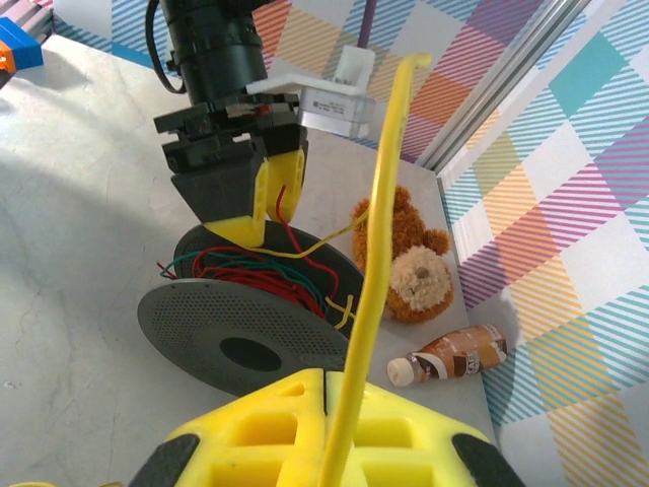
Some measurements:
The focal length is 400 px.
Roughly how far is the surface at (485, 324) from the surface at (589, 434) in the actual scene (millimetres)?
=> About 167 mm apart.
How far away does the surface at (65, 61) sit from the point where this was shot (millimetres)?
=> 584 mm or so.
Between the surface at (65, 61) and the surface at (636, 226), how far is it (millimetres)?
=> ~777 mm
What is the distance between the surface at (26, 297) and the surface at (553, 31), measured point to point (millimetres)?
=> About 782 mm, straight-line.
